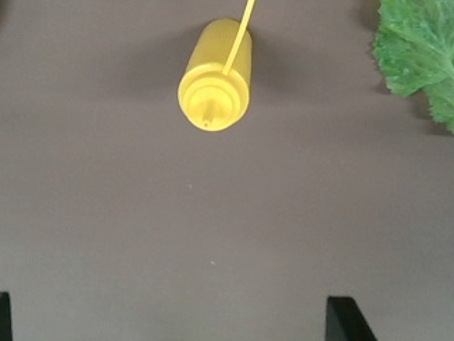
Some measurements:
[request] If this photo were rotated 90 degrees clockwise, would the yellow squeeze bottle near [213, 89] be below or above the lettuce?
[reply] Above
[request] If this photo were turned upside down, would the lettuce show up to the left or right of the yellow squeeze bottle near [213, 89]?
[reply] Left
